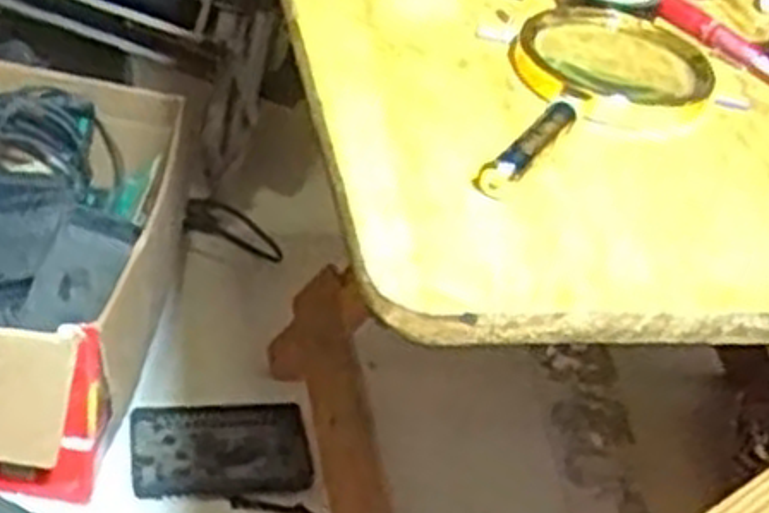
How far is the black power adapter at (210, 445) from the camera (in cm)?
106.5
